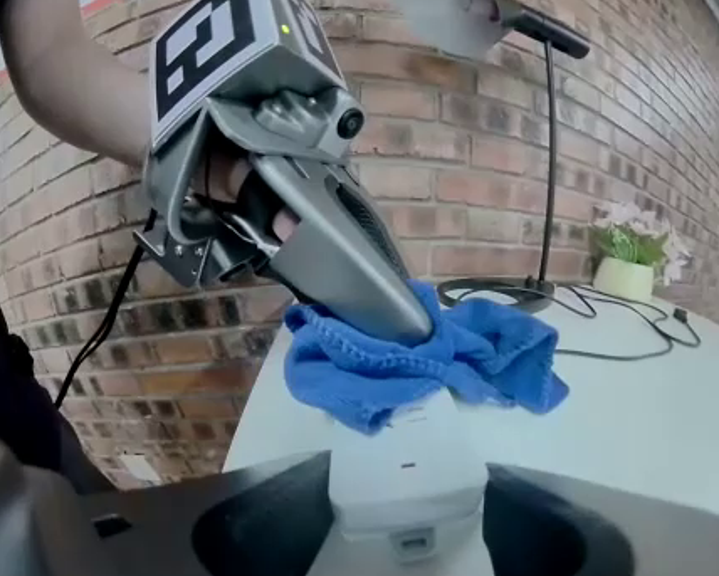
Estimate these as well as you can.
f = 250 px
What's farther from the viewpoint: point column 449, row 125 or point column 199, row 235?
point column 449, row 125
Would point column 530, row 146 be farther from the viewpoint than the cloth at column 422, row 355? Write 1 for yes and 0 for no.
1
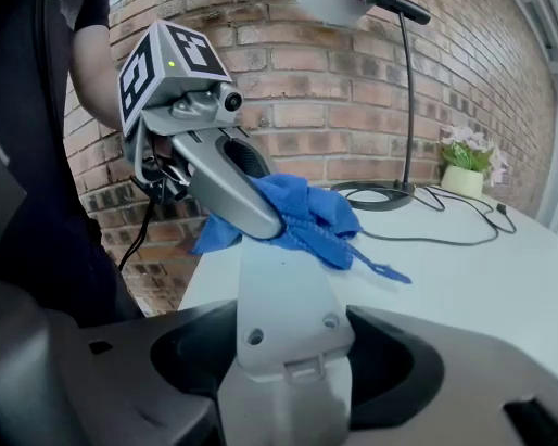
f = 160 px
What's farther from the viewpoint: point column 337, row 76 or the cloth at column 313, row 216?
point column 337, row 76
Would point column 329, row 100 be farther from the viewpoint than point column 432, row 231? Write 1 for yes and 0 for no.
1
